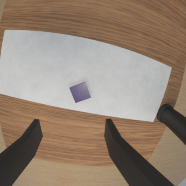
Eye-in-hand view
Report the depth value at the tile near (80, 92). -> 15.2 inches
Identify the one closer to the camera: the spot at (125, 84) or the spot at (163, 166). -> the spot at (125, 84)
how far between the tile near (80, 92) and the spot at (163, 166) -> 106.8 inches
The spot at (26, 22) and the spot at (95, 163): which of them is farther from the lens? -> the spot at (95, 163)
Camera distance of the spot at (66, 98)? -> 15.5 inches
Is the spot at (162, 126) in front of the spot at (101, 69), as seen from the camera? True or false? -> false
